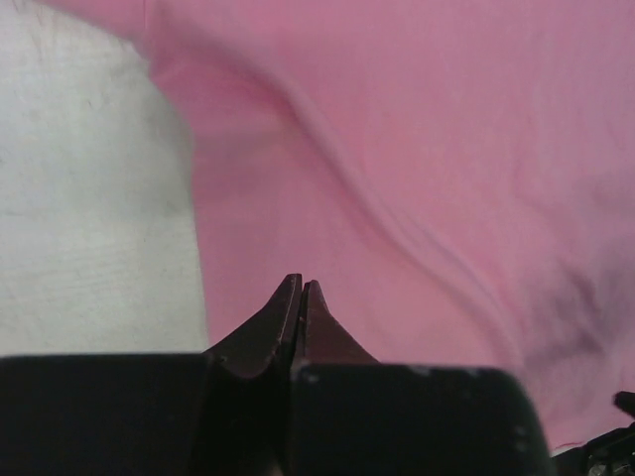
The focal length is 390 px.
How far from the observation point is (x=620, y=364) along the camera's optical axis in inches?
16.57

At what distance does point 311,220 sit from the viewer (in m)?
0.236

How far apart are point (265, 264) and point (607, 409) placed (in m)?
0.453

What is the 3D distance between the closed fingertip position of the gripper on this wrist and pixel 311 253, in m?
0.096

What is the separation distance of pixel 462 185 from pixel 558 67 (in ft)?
0.328

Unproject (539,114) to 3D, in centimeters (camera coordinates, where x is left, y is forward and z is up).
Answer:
(-15.4, 26.6, 8.8)

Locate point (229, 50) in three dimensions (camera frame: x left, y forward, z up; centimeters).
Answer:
(4.2, 18.8, 9.3)

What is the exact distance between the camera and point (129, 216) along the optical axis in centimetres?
20.1

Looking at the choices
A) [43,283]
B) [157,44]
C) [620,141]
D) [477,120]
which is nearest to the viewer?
[157,44]

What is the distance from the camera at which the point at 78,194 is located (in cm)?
18.9

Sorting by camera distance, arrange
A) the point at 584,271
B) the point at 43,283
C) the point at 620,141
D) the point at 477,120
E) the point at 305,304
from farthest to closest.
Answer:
1. the point at 584,271
2. the point at 620,141
3. the point at 477,120
4. the point at 43,283
5. the point at 305,304

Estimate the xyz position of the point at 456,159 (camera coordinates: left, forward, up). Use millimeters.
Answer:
(-93, 256, 55)

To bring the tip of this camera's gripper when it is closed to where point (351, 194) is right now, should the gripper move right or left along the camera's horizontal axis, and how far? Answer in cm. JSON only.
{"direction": "right", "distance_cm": 2.7}

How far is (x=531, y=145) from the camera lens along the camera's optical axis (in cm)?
27.3

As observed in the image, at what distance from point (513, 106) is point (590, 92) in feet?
0.227

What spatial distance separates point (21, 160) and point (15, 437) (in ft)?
0.627

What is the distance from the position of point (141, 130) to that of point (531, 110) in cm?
24.6

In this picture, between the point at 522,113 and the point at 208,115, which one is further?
the point at 522,113

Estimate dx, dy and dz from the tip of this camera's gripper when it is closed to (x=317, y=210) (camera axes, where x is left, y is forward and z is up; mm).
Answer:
(-6, 86, 36)

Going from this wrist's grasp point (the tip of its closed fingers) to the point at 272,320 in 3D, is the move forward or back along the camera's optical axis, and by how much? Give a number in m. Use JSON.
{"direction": "back", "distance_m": 0.050}

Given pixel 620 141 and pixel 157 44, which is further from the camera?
pixel 620 141

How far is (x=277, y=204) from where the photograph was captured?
0.225 metres

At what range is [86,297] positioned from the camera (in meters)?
0.208

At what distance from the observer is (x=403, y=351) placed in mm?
303

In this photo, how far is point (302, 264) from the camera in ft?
0.803

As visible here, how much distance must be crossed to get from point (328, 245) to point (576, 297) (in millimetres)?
260
